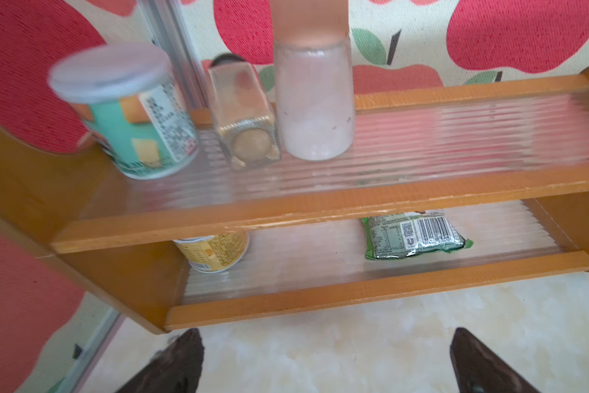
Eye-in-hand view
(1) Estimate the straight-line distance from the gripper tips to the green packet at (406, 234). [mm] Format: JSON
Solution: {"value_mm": 220}
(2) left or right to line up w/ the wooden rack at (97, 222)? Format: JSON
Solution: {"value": "left"}
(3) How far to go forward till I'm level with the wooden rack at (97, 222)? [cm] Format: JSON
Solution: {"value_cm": 7.7}
